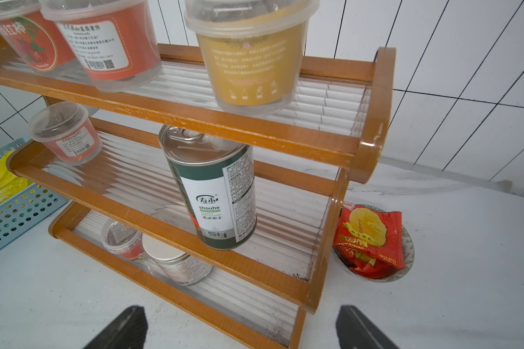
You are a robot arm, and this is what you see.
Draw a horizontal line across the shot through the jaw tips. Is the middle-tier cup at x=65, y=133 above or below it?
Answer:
above
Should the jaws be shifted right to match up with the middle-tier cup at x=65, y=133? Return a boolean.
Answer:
false
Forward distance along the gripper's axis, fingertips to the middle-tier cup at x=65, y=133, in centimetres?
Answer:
26.1
